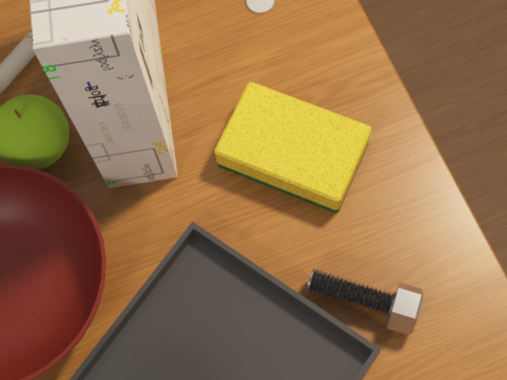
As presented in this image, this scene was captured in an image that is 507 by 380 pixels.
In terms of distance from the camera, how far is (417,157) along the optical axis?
68.4 cm

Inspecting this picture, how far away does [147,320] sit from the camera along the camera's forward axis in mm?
642

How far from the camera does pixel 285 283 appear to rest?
651mm

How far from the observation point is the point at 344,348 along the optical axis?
627mm

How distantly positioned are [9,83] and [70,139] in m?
0.07

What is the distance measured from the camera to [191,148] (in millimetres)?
696

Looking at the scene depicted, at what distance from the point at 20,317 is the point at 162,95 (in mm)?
200

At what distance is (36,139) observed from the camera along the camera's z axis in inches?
25.63

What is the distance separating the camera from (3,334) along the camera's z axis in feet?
2.11

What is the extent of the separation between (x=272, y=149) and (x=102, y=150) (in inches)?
5.12

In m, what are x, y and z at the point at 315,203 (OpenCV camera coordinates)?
(0.048, 0.011, 0.668)

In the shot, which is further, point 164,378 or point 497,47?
point 497,47

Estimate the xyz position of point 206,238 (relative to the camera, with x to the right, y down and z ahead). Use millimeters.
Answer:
(-36, 37, 654)

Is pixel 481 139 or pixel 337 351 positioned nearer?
pixel 337 351

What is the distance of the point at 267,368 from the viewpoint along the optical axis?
625 millimetres

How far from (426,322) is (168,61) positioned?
0.30 meters

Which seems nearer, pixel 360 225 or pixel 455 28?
pixel 360 225
